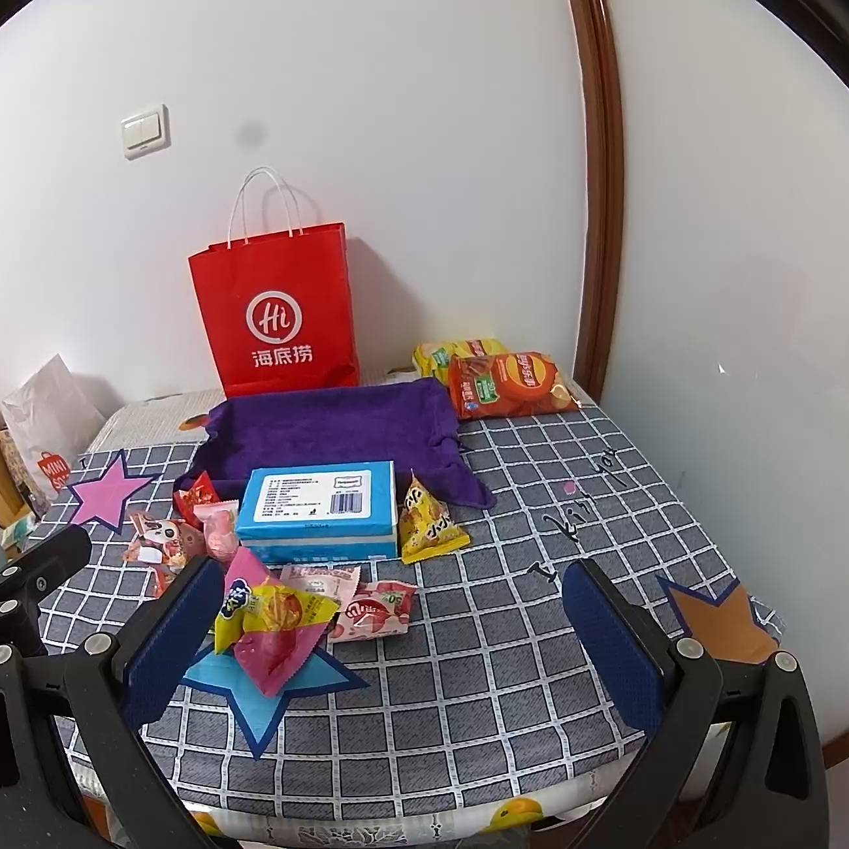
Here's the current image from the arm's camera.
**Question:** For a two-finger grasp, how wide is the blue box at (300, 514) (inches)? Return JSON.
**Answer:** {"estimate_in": 3.9}

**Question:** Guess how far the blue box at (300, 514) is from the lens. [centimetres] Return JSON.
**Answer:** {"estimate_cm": 37.0}

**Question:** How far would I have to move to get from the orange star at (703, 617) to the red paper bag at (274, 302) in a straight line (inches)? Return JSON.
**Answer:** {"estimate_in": 25.8}

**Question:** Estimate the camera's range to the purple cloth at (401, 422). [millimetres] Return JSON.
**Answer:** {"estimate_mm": 575}

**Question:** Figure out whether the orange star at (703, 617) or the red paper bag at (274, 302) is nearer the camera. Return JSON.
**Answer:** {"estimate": "orange star"}

